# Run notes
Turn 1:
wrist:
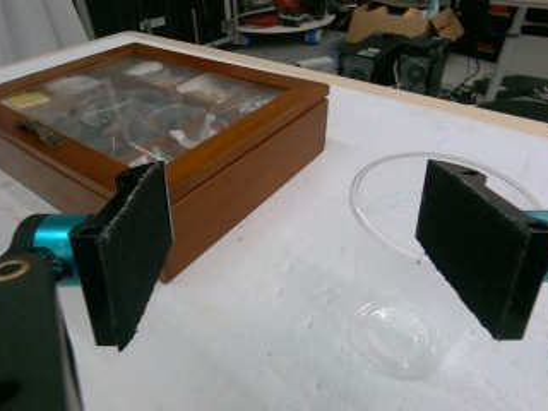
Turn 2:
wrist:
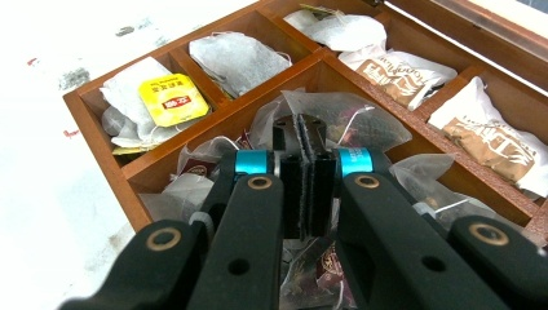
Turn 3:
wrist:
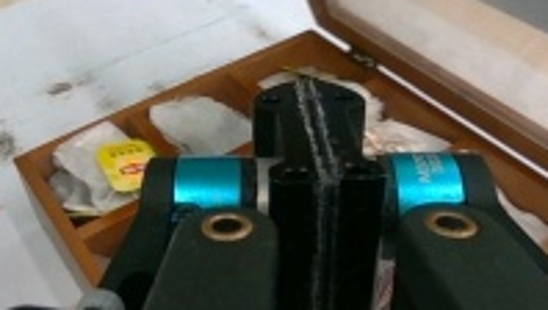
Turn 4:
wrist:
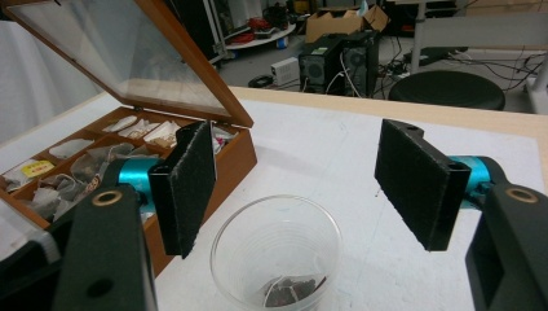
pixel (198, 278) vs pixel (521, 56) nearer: pixel (198, 278)
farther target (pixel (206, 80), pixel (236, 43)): pixel (236, 43)
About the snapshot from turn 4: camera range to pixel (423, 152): 0.082 m
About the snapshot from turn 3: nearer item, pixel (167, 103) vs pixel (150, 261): pixel (150, 261)
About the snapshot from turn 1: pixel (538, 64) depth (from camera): 1.470 m
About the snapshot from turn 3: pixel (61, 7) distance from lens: 0.509 m
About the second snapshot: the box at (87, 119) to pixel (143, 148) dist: 0.035 m
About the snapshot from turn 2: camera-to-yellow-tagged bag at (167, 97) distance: 0.146 m
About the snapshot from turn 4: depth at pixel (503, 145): 0.305 m
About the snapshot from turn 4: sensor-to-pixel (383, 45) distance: 2.329 m
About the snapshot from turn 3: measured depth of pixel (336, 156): 0.095 m
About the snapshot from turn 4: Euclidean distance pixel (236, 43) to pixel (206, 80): 2.659 m
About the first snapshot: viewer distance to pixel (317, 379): 0.183 m
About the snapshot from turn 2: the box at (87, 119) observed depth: 0.141 m
